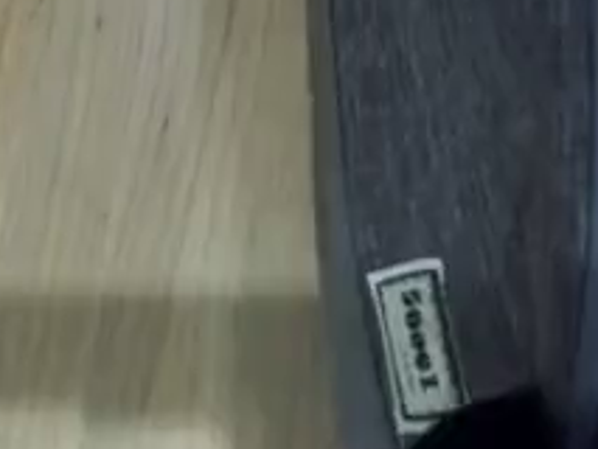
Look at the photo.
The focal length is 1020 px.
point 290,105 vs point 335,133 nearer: point 335,133
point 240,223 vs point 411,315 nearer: point 411,315
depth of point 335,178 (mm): 237
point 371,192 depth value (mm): 230
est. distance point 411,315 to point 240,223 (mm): 66
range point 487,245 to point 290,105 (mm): 86
